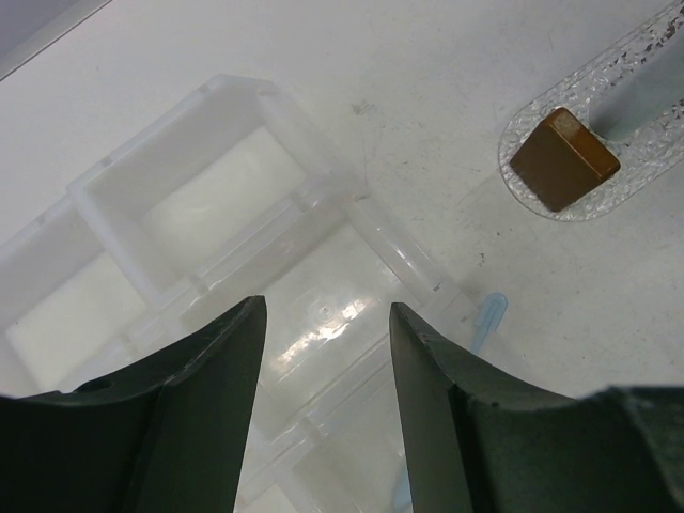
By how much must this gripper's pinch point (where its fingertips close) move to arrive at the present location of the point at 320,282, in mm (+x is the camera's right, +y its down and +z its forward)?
(-12, 1, 210)

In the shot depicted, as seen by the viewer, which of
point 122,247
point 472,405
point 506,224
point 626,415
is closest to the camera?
point 626,415

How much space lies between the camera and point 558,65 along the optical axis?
381 millimetres

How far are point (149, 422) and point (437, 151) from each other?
1.164ft

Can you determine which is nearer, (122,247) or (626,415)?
(626,415)

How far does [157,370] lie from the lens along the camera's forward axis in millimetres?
84

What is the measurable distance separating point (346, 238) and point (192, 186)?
148 millimetres

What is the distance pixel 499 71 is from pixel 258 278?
0.288m

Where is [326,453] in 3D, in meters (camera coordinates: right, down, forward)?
(-0.011, 0.154, 0.336)

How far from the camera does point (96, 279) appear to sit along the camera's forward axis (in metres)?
0.373

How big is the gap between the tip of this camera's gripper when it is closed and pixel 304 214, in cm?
15.4

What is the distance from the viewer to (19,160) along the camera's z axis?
398mm

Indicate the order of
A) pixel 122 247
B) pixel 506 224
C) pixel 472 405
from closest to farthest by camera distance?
pixel 472 405, pixel 122 247, pixel 506 224

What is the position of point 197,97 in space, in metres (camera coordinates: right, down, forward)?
(-0.106, -0.122, 0.312)

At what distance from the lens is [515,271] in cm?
35.3

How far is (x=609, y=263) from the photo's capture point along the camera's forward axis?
0.349m

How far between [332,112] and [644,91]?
23.7 cm

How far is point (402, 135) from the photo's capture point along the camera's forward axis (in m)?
0.380

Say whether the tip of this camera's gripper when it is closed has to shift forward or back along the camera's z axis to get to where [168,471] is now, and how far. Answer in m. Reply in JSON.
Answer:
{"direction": "back", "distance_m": 0.079}

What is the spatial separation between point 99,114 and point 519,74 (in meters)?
0.399

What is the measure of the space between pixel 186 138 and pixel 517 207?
28.2 cm

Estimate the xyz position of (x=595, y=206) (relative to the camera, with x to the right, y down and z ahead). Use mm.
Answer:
(219, -47, 356)

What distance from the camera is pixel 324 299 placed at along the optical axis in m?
0.357

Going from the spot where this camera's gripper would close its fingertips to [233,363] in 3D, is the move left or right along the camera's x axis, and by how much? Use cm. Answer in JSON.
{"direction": "left", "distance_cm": 2.3}

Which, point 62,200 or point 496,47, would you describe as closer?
point 62,200

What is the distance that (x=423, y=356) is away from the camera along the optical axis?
0.306ft

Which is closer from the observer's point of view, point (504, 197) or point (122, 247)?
point (122, 247)
